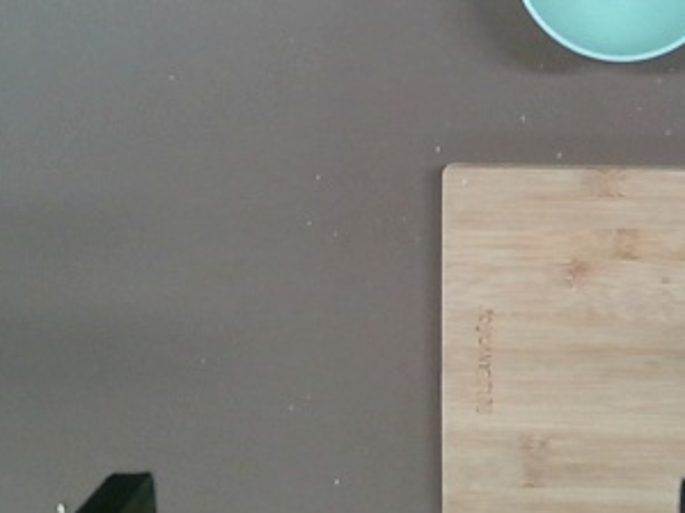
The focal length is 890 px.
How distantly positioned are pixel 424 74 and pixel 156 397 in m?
0.275

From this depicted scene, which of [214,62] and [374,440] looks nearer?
[214,62]

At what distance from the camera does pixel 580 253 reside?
519 mm

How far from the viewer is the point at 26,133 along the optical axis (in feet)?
1.916

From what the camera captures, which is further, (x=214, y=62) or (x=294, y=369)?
(x=294, y=369)

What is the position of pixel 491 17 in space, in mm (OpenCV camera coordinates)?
(87, -141, 508)

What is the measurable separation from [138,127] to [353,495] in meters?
0.275

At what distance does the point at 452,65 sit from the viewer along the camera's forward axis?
0.520m

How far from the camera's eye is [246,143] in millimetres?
557

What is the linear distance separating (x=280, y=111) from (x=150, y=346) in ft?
0.585

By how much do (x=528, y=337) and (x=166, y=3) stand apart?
0.299 metres

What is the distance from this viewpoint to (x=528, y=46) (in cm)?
50.8

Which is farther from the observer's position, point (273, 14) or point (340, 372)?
point (340, 372)

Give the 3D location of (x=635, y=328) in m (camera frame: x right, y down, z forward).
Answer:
(0.178, 0.044, 0.524)

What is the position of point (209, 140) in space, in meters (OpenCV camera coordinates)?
(-0.080, -0.072, 0.561)

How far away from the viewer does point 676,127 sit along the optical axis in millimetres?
501

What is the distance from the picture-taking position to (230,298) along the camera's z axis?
0.586m

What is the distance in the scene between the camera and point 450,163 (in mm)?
535

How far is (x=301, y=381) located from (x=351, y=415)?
3.9 cm

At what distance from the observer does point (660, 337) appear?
523 millimetres

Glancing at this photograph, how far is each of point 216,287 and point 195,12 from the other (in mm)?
172
